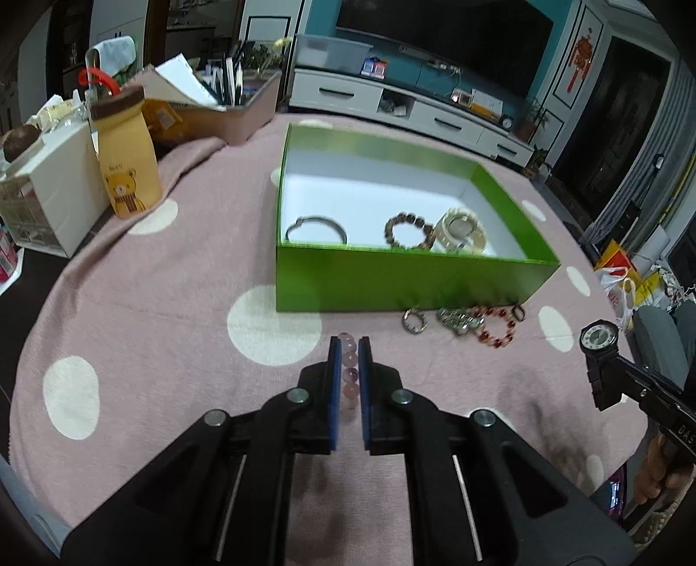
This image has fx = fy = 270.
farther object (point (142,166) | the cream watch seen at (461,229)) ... the cream watch seen at (461,229)
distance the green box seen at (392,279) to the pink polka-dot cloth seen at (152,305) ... 191 millimetres
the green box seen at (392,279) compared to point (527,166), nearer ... the green box seen at (392,279)
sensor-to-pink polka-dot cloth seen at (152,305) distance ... 174 millimetres
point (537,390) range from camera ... 198 millimetres
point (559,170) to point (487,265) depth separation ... 1887 millimetres
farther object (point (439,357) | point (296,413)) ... point (439,357)
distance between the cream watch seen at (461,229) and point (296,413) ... 293 millimetres
